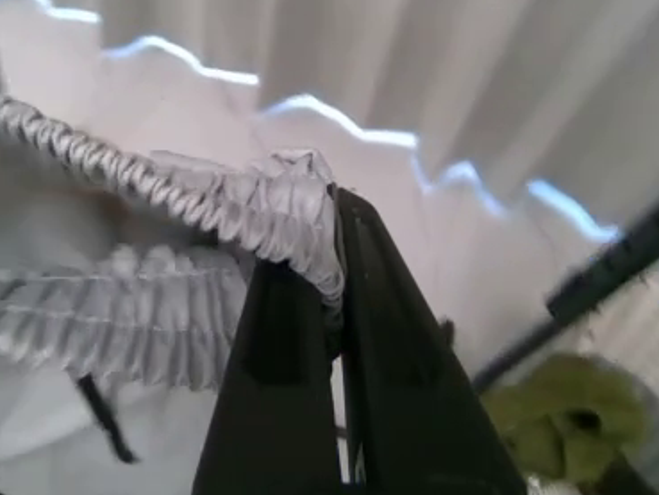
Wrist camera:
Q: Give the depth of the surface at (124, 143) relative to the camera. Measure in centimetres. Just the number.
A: 120.8
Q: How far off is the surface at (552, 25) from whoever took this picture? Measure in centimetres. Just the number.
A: 102.1
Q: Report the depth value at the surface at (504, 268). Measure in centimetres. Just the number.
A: 124.9
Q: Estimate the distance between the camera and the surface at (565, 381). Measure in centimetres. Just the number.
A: 58.0
